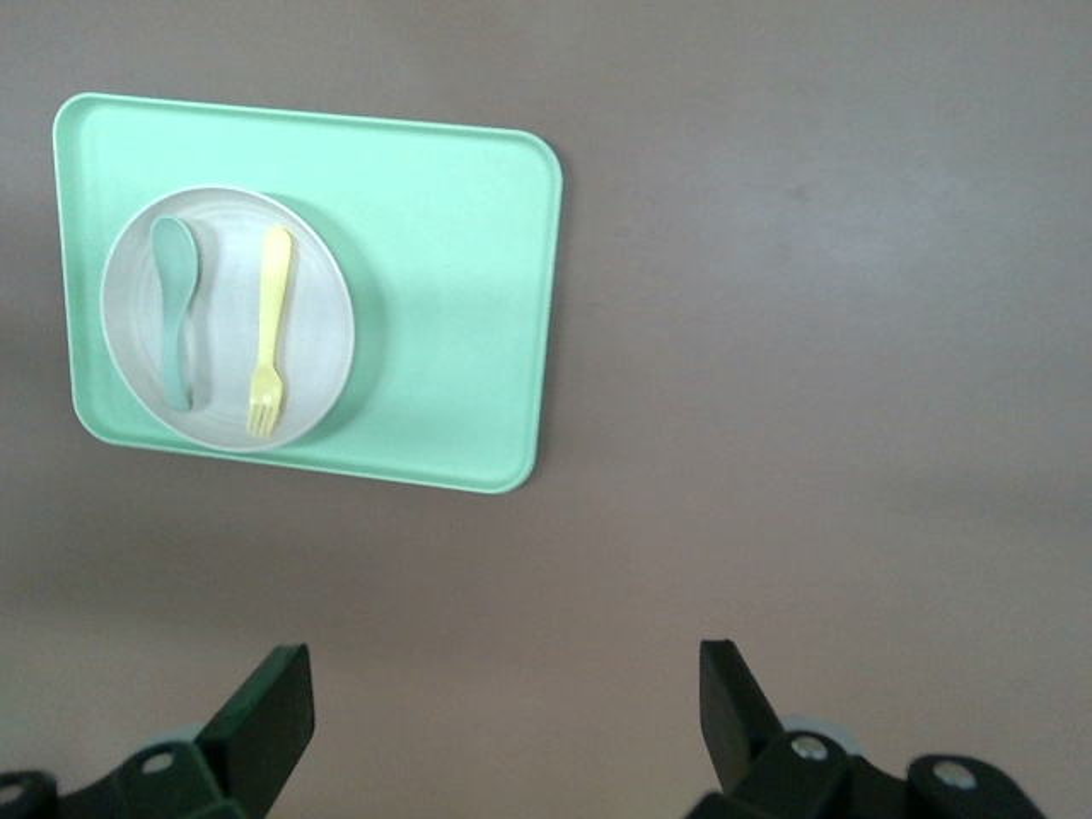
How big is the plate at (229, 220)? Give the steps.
Actual size ~ 19.9 cm
Opposite edges: (227, 188), (227, 449)
Size in the image = 449 - 188 = 261 px
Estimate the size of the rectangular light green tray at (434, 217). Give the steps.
Actual size ~ 37.8 cm
Opposite edges: (65, 271), (549, 315)
Size in the image = sqrt((549 - 65)**2 + (315 - 271)**2) = 486 px
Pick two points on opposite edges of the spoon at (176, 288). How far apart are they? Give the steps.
Actual size ~ 14.8 cm
Opposite edges: (171, 217), (186, 411)
Size in the image = sqrt((186 - 171)**2 + (411 - 217)**2) = 195 px
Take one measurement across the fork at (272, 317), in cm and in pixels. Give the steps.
Actual size ~ 16.2 cm
Opposite edges: (262, 437), (280, 227)
Size in the image = sqrt((280 - 262)**2 + (437 - 227)**2) = 211 px
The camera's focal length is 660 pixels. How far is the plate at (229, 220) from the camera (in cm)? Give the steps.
Depth = focal length * actual size / size in the image = 660 * 19.9 / 261 = 50.3 cm
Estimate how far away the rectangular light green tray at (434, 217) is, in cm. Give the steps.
Depth = focal length * actual size / size in the image = 660 * 37.8 / 486 = 51.3 cm
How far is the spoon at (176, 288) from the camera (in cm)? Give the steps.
Depth = focal length * actual size / size in the image = 660 * 14.8 / 195 = 50.1 cm
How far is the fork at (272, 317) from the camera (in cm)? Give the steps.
Depth = focal length * actual size / size in the image = 660 * 16.2 / 211 = 50.7 cm
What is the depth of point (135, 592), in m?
0.58
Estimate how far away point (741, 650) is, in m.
0.53
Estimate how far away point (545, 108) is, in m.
0.45
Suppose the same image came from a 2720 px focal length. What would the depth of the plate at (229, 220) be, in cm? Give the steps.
Depth = focal length * actual size / size in the image = 2720 * 19.9 / 261 = 207.4 cm
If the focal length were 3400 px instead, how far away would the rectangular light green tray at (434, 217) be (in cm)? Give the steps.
Depth = focal length * actual size / size in the image = 3400 * 37.8 / 486 = 264.4 cm
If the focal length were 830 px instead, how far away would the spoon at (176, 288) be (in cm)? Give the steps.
Depth = focal length * actual size / size in the image = 830 * 14.8 / 195 = 63.0 cm
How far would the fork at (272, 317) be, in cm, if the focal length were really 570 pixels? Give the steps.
Depth = focal length * actual size / size in the image = 570 * 16.2 / 211 = 43.8 cm
